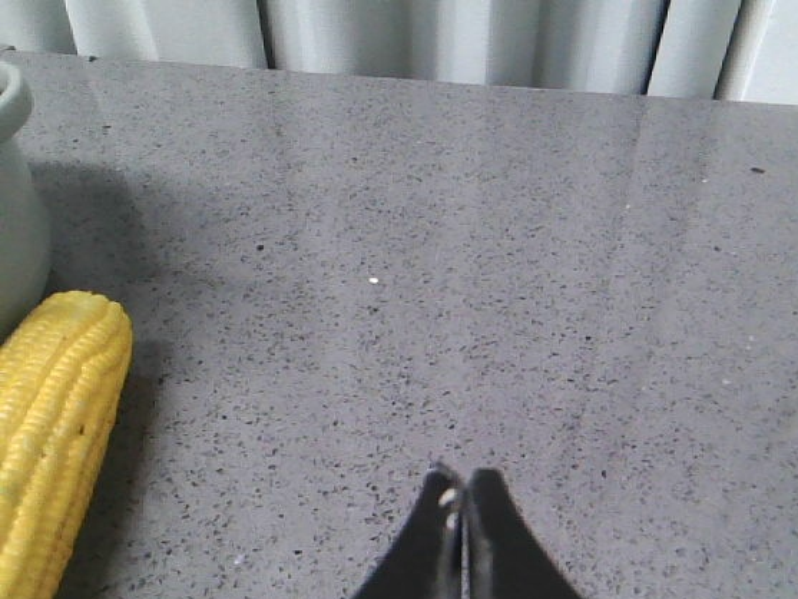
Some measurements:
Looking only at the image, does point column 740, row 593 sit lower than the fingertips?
yes
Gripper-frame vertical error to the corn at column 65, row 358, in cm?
down: 2.7 cm
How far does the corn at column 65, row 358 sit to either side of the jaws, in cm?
left: 14.1 cm
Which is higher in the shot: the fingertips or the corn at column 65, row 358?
the corn at column 65, row 358
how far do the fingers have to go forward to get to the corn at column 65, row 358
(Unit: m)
0.135 m
